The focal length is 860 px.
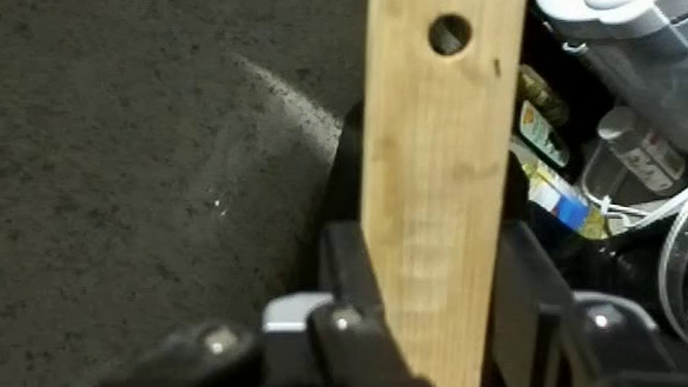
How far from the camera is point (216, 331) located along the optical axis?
0.120 m

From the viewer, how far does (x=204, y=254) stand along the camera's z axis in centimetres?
66.8

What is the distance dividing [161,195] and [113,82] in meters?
0.098

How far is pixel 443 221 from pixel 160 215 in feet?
1.701

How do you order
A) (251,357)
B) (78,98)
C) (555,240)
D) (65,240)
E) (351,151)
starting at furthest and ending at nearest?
(555,240) → (351,151) → (78,98) → (65,240) → (251,357)

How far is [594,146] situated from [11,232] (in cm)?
66.1

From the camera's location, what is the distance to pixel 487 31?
0.147 metres

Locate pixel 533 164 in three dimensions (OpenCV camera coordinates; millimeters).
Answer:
(187, -30, 884)

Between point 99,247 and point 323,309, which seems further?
point 99,247

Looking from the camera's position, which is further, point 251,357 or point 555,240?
point 555,240

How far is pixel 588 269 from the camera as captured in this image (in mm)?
838

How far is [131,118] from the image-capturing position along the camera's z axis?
2.188ft

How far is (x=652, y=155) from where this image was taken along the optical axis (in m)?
0.868

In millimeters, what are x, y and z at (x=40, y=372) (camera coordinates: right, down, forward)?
(-193, 114, 536)

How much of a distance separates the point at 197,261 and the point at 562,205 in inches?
15.67

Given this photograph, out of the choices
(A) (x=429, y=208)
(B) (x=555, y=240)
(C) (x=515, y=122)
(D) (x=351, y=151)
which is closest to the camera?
(A) (x=429, y=208)

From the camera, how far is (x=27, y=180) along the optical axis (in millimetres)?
581

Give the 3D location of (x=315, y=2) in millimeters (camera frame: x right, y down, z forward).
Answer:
(-31, -199, 900)

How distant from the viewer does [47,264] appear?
22.36 inches

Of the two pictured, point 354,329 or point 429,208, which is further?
point 429,208

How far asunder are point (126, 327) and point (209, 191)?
147 mm

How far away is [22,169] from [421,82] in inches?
19.36

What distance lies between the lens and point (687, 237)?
2.413 feet
